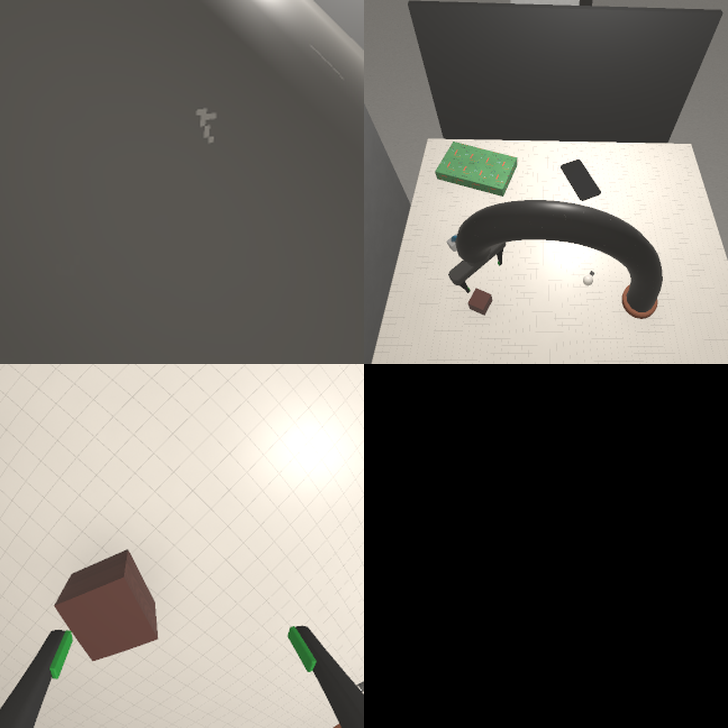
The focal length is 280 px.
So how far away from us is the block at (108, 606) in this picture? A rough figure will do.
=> 141mm.
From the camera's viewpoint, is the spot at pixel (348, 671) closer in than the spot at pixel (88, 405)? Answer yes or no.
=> No.
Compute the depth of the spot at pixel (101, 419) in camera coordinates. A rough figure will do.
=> 150mm.
